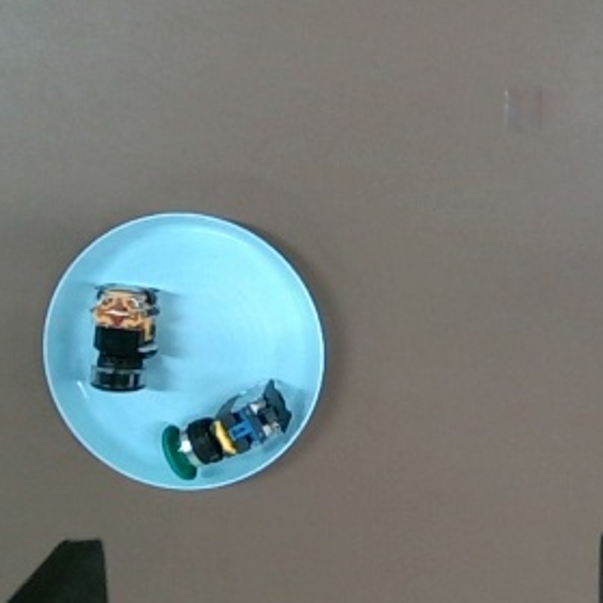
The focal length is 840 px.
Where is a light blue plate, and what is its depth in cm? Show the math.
Pixel: (238, 314)
Edges: (44, 352), (323, 352)
Size in pixels = 323 − 44 = 279 px
Real size ≈ 18.5 cm
Depth = focal length × real size / size in pixels = 840 × 18.5 / 279 = 55.7 cm
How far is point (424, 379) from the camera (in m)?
0.564
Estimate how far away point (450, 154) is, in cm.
54.8
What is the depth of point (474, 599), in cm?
57.8
